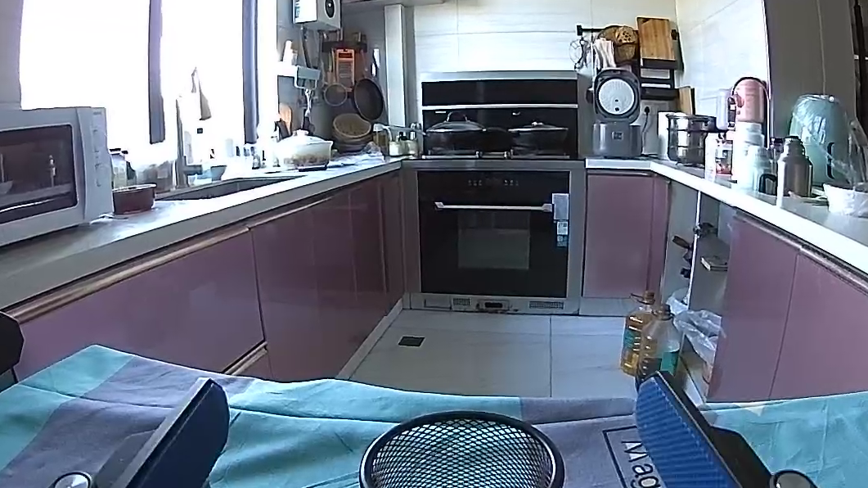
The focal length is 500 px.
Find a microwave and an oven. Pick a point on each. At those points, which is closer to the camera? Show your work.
Microwave: at (42, 165), depth ≈ 73.3 cm
Oven: at (496, 232), depth ≈ 251.4 cm
Compare the depths: 73.3 < 251.4
Closer: microwave
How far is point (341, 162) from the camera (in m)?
2.242
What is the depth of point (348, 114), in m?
2.870
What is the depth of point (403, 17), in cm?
281.7
